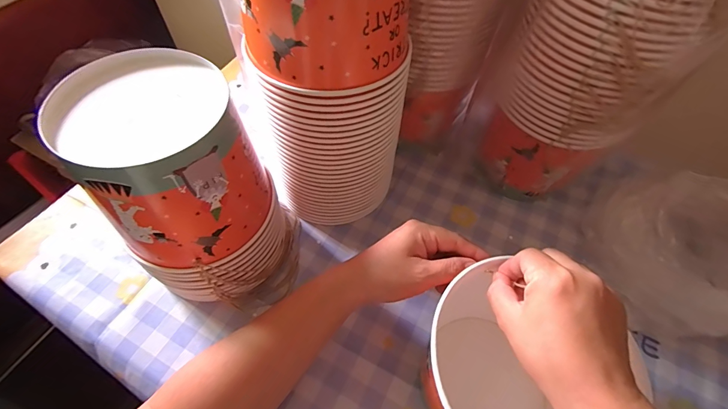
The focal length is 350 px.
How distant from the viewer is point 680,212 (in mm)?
469

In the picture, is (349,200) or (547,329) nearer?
(547,329)

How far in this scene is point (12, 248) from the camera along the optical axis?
0.426m

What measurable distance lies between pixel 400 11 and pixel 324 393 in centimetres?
36.8

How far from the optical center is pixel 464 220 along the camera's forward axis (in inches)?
19.42

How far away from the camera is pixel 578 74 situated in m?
0.335

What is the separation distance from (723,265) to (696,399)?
0.162 m

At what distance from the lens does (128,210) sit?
269 mm

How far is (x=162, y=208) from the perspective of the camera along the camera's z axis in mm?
270

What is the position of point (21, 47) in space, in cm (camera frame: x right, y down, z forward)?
(-70.6, -32.4, 72.7)

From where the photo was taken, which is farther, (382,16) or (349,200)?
(349,200)

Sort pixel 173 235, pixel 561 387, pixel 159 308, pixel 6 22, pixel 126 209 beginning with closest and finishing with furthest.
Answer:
pixel 561 387 → pixel 126 209 → pixel 173 235 → pixel 159 308 → pixel 6 22

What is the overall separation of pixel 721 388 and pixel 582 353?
1.078 ft

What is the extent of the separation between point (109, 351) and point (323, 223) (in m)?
0.272

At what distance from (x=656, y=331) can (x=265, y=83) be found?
50.7 centimetres

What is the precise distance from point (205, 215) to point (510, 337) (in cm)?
25.5

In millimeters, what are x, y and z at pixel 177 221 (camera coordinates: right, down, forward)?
(-151, 14, 285)

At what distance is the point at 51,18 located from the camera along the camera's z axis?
75.3cm

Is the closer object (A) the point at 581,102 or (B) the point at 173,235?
(B) the point at 173,235

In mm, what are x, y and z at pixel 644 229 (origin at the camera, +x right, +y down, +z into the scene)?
(292, 26, 366)

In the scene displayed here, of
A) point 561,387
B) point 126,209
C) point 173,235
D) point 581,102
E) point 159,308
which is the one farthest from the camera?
point 159,308

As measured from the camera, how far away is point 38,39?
753 millimetres

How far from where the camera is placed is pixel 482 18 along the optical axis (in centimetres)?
37.7
